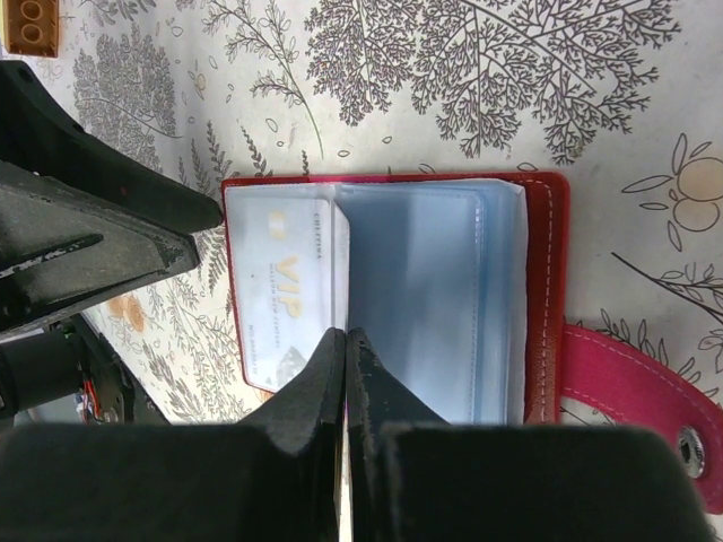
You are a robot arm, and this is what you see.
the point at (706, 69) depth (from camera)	0.105 m
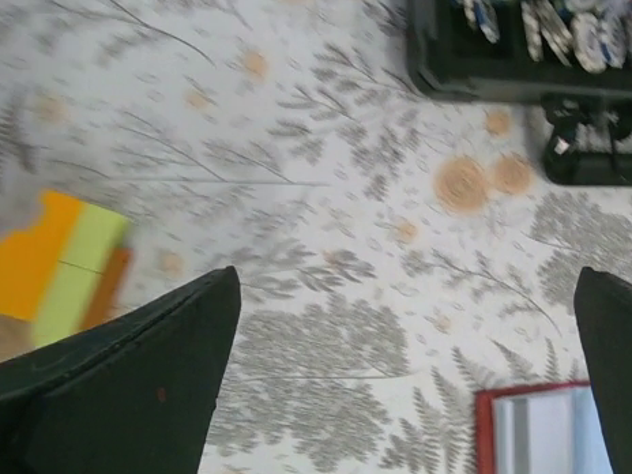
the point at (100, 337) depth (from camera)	0.104 m
